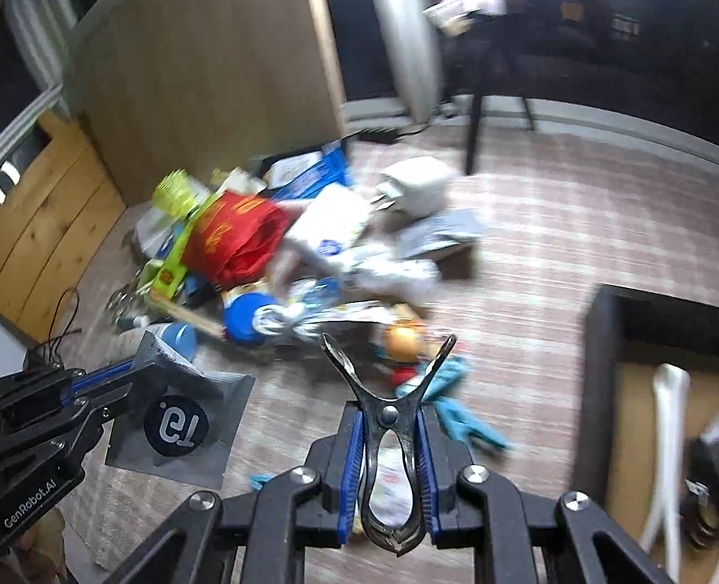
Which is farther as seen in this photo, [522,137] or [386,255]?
[522,137]

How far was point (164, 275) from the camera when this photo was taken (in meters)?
0.36

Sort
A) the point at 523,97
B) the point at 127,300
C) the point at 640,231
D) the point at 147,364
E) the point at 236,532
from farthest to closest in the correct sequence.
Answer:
the point at 127,300 > the point at 523,97 > the point at 640,231 > the point at 147,364 > the point at 236,532

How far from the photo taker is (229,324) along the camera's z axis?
27.6cm

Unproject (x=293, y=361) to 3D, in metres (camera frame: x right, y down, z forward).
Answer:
(-0.054, 0.056, 0.267)

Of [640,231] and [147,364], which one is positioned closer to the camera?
[147,364]

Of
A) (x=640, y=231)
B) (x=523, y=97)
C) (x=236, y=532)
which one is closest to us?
(x=236, y=532)

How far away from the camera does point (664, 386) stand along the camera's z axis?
15.2cm

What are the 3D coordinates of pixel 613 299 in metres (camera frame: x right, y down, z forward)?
(0.164, 0.001, 0.173)

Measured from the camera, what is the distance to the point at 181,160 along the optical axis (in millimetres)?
483

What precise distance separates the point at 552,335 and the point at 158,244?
46.3cm

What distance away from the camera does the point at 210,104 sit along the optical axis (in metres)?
0.39

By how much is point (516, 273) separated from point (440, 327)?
0.268ft

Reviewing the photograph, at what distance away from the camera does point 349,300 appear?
280 millimetres

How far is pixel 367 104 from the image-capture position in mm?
476

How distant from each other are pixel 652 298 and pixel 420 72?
0.39 metres

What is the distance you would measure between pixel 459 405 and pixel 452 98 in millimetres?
428

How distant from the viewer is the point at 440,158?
37.4 cm

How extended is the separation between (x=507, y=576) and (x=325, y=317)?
22.3cm

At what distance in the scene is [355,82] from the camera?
459mm

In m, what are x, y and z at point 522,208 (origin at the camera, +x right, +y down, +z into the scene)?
(0.158, -0.086, 0.296)

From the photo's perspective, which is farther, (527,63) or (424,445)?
(527,63)

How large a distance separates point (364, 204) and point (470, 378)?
0.19 metres
